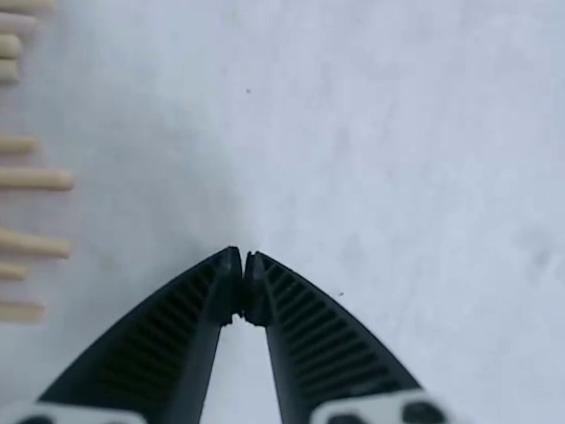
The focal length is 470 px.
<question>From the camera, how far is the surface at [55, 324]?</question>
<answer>Approximately 13.3cm.</answer>
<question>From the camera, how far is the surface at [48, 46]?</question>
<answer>Approximately 12.5cm.</answer>
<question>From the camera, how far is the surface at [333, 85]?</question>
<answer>Approximately 13.8cm.</answer>
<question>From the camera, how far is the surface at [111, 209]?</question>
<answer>Approximately 13.2cm.</answer>
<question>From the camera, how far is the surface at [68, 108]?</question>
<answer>Approximately 12.7cm.</answer>
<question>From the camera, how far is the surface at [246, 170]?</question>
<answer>Approximately 13.6cm.</answer>
